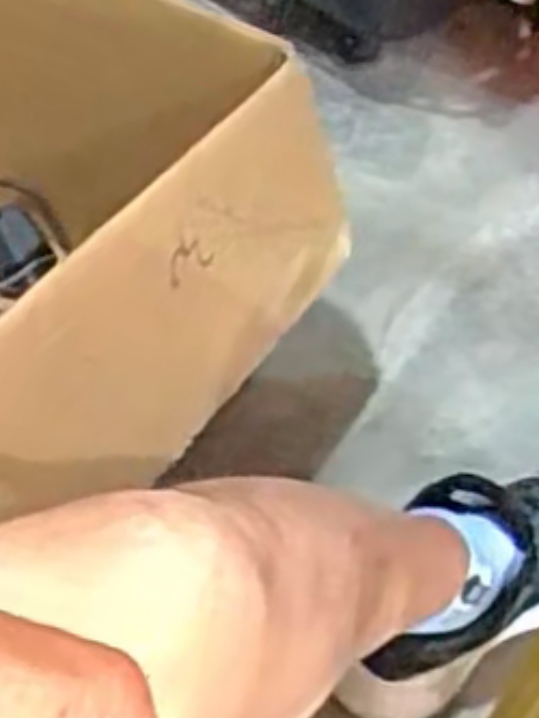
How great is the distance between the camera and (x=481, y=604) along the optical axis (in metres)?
0.783

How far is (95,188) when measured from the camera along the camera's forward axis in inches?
38.05

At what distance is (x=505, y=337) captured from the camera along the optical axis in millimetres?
1064

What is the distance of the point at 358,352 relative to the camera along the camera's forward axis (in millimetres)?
1023

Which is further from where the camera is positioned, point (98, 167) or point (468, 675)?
point (98, 167)

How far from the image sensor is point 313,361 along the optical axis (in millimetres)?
1023

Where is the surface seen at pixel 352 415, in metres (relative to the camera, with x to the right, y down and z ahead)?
(0.064, 0.042, 1.005)

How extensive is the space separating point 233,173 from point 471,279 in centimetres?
39.8

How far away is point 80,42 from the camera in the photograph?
902 millimetres

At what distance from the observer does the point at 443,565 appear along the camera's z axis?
74.1 cm

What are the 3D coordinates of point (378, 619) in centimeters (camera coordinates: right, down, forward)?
(5.3, 12.7, 65.2)

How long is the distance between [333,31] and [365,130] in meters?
0.148

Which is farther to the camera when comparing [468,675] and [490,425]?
[490,425]

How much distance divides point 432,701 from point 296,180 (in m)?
0.336

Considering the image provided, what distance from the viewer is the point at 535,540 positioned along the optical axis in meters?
0.802

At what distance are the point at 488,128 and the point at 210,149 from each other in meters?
0.564

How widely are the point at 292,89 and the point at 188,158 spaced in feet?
0.299

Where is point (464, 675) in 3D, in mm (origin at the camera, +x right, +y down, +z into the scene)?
(122, 195, 835)

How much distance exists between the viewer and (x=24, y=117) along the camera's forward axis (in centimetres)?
98.2

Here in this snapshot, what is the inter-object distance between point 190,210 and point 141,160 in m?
0.199
